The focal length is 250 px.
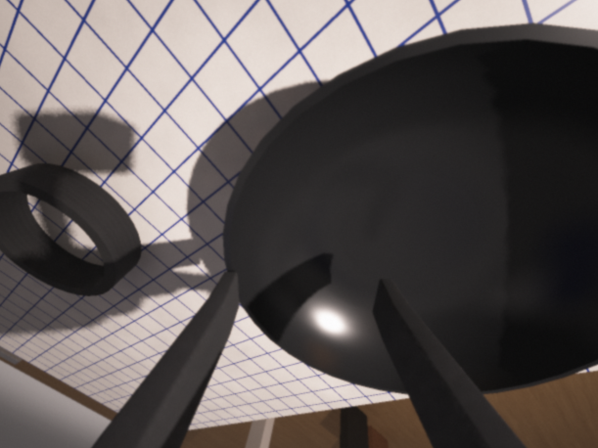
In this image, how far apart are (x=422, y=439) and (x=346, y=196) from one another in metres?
2.851

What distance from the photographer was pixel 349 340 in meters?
0.159

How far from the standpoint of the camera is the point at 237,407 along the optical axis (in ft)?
0.986

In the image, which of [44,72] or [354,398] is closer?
[44,72]

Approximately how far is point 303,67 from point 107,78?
9.7 cm

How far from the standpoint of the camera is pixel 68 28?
0.112 m

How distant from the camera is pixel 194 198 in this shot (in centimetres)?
15.0

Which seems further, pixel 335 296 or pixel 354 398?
pixel 354 398

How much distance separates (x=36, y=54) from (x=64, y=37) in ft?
0.066

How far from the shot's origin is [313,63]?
4.10 inches

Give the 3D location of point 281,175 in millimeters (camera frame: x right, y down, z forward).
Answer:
(-8, -21, 108)

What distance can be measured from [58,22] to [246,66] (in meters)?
0.088

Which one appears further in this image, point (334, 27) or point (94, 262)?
point (94, 262)

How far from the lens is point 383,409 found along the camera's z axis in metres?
1.949

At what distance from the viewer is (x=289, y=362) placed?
22.9 centimetres

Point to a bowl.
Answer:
(438, 208)

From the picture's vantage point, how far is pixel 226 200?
14.7 centimetres

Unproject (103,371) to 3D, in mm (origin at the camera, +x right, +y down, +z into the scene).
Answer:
(-244, 182, 311)
